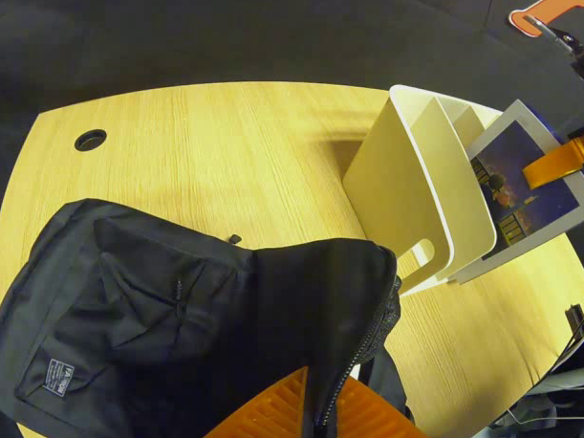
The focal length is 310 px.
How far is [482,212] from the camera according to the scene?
310 mm

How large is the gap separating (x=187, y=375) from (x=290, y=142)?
1.345 feet

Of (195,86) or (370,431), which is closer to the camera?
(370,431)

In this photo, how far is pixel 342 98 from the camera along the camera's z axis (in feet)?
2.013

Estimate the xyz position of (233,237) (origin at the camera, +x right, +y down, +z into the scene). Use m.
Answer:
(-0.072, 0.025, 0.369)

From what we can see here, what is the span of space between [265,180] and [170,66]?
0.324 meters

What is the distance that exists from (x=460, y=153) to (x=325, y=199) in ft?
0.663

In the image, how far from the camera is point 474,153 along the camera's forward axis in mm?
342

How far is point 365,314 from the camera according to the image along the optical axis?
0.129 metres

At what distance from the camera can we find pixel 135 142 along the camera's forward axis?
1.432 feet

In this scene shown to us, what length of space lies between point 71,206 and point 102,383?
216 millimetres

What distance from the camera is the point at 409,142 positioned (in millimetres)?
306

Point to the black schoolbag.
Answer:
[138,308]

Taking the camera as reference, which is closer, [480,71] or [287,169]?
[287,169]

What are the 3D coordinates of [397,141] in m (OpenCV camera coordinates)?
(0.118, -0.105, 0.328)

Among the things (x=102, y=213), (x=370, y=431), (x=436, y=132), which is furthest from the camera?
(x=436, y=132)

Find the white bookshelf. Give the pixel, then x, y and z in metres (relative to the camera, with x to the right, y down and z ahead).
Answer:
(405,164), at (0.124, -0.071, 0.319)

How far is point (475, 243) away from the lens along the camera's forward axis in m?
0.323

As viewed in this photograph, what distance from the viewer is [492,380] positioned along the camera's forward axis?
1.077 feet

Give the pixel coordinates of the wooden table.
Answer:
[205, 145]

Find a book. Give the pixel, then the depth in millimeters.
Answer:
(525, 193), 279 millimeters
